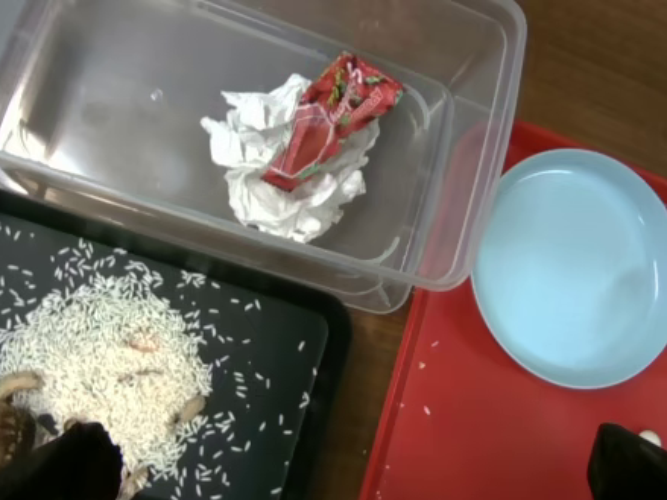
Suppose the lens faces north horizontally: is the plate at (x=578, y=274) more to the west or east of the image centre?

east

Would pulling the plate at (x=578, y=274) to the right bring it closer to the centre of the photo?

no

